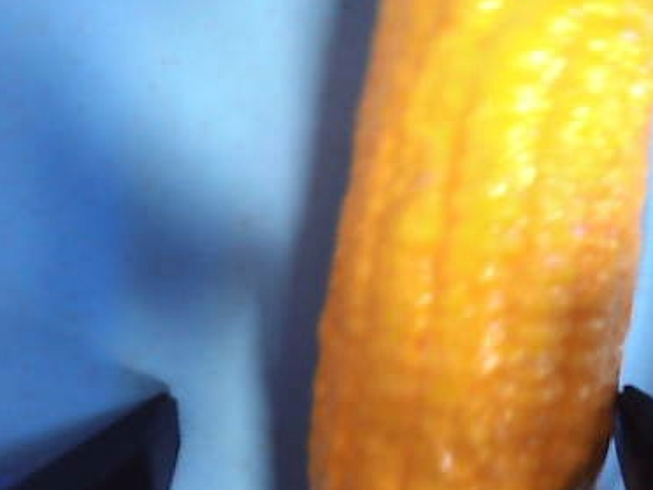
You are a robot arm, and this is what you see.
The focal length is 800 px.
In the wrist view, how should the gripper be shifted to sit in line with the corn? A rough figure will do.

Right 1 cm, up 2 cm.

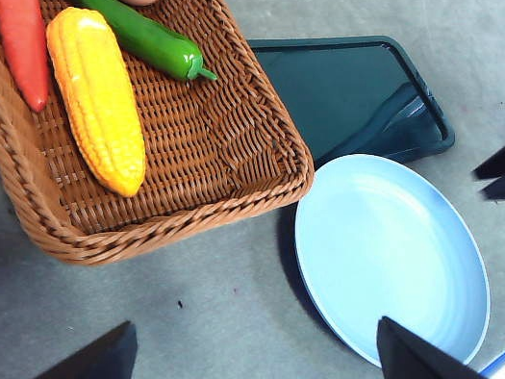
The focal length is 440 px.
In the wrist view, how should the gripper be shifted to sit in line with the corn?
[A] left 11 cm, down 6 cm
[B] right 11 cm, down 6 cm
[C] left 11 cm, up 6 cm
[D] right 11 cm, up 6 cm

C

